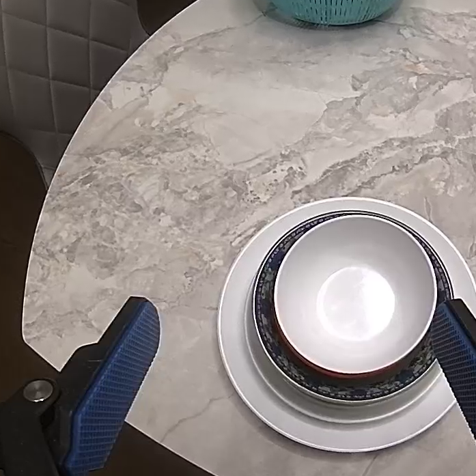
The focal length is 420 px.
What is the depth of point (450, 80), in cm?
50.4
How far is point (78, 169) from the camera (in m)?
0.45
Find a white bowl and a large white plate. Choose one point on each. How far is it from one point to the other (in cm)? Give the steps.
White bowl: pixel (354, 293), depth ≈ 30.9 cm
Large white plate: pixel (366, 429), depth ≈ 28.5 cm
Difference in the image plane ≈ 10.7 cm
Depth difference = 30.9 − 28.5 = 2.4 cm
Straight-line distance = √(difference in the image plane² + depth difference²) = √(10.7² + 2.4²) = 11.0 cm
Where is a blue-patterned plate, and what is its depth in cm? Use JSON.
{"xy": [332, 388], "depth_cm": 27.2}
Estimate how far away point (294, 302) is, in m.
0.29
